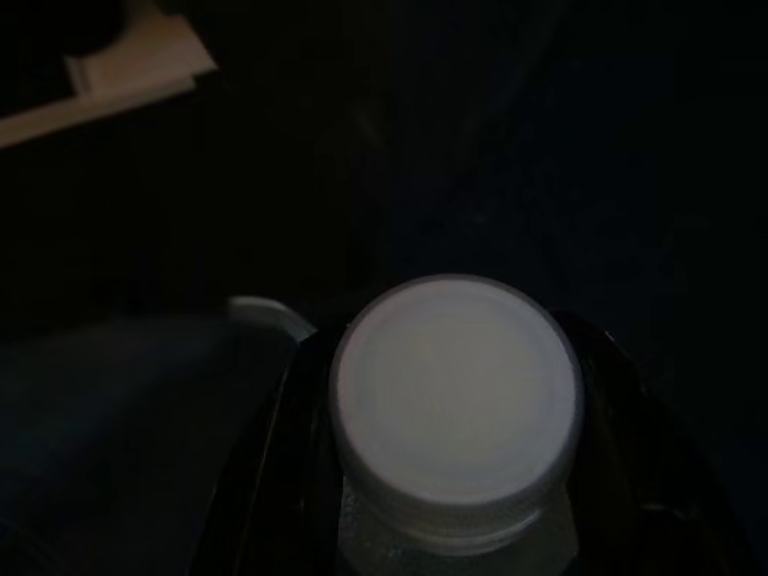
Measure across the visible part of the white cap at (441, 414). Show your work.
Actual size ~ 3.0 cm
Edges: (333, 414), (581, 414)
Size in the image = 581 - 333 = 248 px
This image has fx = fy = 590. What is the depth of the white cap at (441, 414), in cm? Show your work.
Depth = focal length * actual size / size in the image = 590 * 3.0 / 248 = 7.1 cm
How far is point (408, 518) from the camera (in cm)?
6.8
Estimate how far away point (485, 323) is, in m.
0.079
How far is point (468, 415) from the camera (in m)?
0.072
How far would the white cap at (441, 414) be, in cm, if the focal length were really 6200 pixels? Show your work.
Depth = focal length * actual size / size in the image = 6200 * 3.0 / 248 = 75.0 cm
